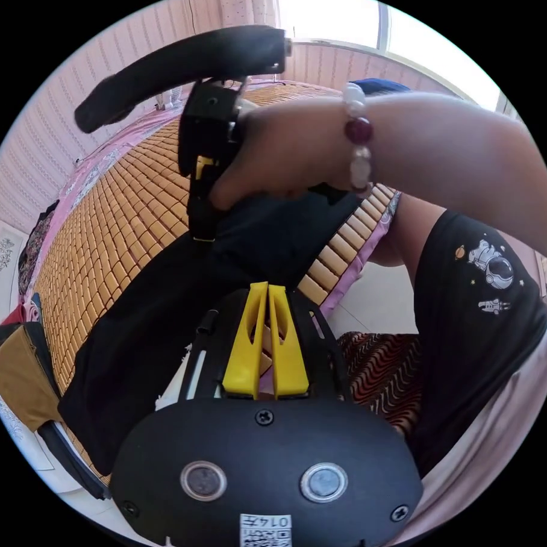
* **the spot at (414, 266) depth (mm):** 236
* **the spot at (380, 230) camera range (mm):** 256
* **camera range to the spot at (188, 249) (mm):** 207
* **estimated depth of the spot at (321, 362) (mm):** 67
